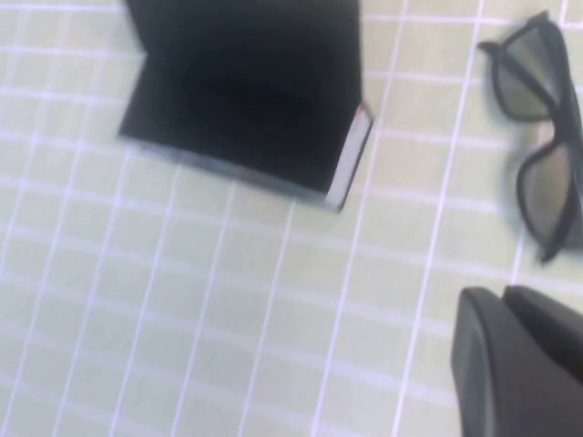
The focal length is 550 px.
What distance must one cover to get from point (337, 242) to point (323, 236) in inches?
0.40

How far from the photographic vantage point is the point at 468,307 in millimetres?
112

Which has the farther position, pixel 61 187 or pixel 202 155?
pixel 61 187

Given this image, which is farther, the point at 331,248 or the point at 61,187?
the point at 61,187

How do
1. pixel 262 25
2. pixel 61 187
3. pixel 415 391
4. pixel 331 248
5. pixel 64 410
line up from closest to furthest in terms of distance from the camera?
pixel 262 25, pixel 415 391, pixel 331 248, pixel 64 410, pixel 61 187

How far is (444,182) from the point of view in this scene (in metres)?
0.344

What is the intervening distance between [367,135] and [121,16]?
239mm

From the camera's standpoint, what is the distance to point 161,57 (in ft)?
1.219

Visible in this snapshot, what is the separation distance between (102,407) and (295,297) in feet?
0.532

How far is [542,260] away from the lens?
31.9 centimetres

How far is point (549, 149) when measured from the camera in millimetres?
325

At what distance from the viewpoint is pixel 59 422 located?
404mm

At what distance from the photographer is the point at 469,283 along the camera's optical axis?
1.083ft

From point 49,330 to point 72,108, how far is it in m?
0.179

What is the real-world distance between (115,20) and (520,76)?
31.8 centimetres

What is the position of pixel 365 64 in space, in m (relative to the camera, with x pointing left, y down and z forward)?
(-0.052, -0.113, 0.376)

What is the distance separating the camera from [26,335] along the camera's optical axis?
0.429m

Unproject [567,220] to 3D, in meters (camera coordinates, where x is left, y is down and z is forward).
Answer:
(-0.157, -0.005, 0.315)

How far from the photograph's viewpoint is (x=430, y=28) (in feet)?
1.192

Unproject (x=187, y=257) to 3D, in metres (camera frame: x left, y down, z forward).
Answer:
(0.073, 0.019, 0.394)

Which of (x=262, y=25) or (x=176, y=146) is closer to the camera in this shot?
(x=262, y=25)

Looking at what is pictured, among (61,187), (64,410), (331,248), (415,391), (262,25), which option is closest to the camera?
(262,25)

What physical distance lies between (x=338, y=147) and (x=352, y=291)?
9.2cm
